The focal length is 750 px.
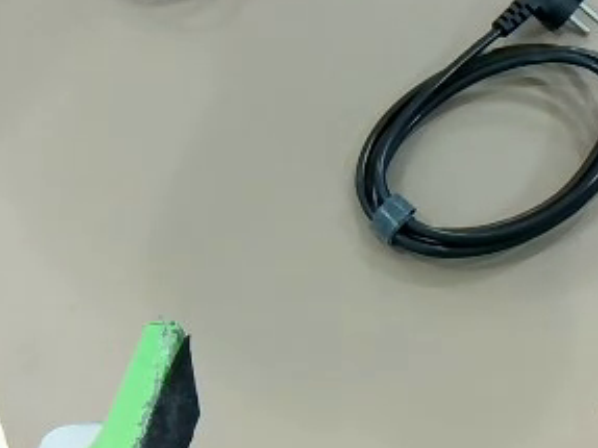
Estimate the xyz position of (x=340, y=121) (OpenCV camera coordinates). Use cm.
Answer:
(2.2, -5.4, 39.8)

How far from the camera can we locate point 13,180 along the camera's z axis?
15.91 inches

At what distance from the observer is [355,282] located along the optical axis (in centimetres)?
36.6

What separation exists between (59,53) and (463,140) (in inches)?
9.57

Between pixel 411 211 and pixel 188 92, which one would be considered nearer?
pixel 411 211

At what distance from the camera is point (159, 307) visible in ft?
1.217

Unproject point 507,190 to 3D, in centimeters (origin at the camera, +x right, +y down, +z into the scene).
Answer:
(10.6, -1.6, 37.6)

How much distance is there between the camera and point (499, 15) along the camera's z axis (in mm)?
391

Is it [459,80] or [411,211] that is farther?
[459,80]

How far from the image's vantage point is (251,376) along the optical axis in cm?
35.5

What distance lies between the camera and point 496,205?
1.224ft

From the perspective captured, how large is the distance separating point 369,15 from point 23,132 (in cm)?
21.1

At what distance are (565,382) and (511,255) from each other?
69 mm

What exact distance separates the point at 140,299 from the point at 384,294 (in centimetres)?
12.1

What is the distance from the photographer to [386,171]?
0.371 m

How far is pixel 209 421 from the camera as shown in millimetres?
348
